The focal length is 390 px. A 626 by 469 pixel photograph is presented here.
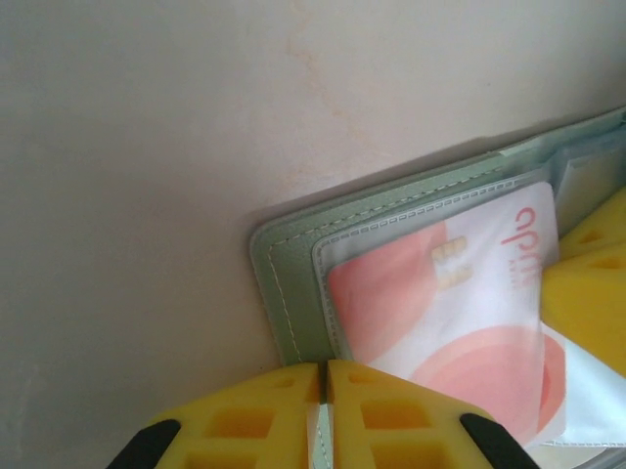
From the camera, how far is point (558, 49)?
8.1cm

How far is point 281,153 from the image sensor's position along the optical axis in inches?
2.64

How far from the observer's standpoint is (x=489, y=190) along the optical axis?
0.085m

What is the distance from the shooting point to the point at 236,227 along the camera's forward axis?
0.069m

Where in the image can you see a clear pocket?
(331, 256)

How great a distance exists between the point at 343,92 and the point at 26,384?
75 mm

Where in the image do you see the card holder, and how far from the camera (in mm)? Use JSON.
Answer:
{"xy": [284, 283], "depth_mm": 76}

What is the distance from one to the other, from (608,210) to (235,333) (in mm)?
98

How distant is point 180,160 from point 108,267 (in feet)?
0.071

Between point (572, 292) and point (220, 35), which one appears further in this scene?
point (572, 292)

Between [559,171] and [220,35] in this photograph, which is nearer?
[220,35]

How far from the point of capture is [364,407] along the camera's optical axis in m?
0.069

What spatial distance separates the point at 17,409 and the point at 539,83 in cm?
12.1

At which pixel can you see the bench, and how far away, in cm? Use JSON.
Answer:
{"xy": [147, 147], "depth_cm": 5.9}

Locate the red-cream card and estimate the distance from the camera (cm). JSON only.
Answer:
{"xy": [460, 313], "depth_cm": 9.1}

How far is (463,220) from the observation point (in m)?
0.084

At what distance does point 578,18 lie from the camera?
8.0cm

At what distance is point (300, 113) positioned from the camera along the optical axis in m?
0.066

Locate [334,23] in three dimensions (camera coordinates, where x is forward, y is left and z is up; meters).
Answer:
(0.062, -0.003, 0.034)

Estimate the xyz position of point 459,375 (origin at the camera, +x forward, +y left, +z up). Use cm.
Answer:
(9.8, -3.7, -3.6)

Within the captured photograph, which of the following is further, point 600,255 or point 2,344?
point 600,255
